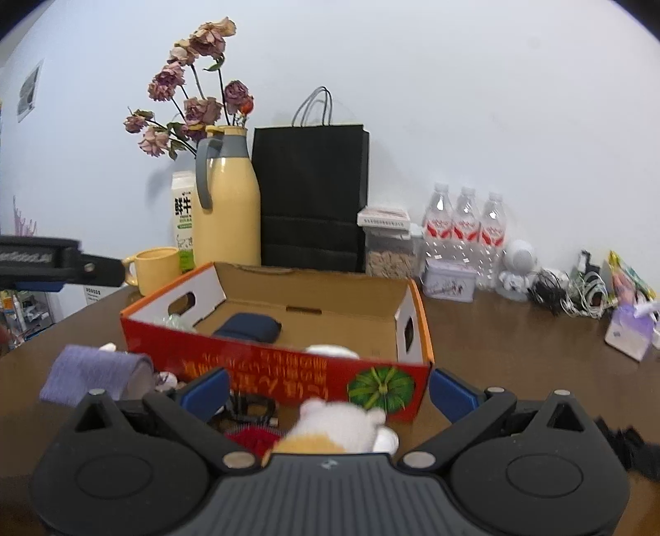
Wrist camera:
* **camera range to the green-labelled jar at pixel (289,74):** Not in the image
* **distance between the surface at (69,334) and the box at pixel (288,366):** 40 centimeters
* **pixel of the purple roll:** (88,372)
